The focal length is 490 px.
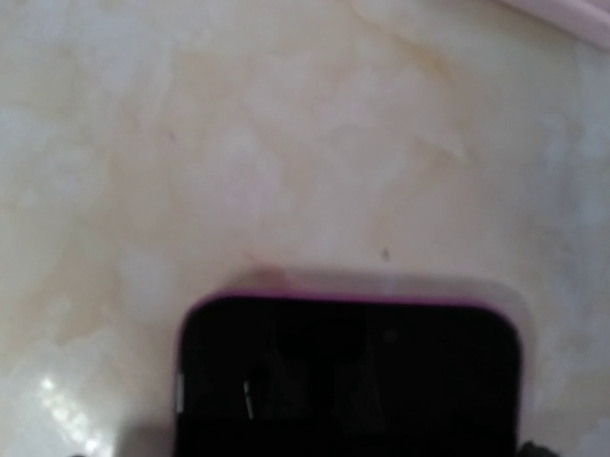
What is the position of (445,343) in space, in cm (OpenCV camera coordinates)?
(2.9, 2.3, 9.3)

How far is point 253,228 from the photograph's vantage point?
10.8 cm

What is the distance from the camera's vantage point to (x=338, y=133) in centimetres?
11.1

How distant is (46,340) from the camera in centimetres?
10.5

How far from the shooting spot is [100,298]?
10.7cm

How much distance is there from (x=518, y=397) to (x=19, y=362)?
114 millimetres

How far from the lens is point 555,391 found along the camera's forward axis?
10.2 centimetres

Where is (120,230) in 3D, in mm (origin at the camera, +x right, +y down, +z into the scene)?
(-42, 0, 109)

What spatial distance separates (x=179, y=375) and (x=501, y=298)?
0.236 feet

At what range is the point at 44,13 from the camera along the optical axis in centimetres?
11.7

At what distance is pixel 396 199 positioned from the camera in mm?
108

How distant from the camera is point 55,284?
0.107m

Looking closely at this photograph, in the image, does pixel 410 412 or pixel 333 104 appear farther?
pixel 333 104

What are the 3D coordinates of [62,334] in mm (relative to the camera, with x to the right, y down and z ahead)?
(-56, 25, 106)

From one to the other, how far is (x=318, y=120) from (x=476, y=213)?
0.042m

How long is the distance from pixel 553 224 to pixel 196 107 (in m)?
0.089

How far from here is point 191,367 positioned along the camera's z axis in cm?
9.3

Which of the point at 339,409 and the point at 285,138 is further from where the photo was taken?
the point at 285,138

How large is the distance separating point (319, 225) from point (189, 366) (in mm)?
41

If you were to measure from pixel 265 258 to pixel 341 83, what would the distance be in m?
0.045
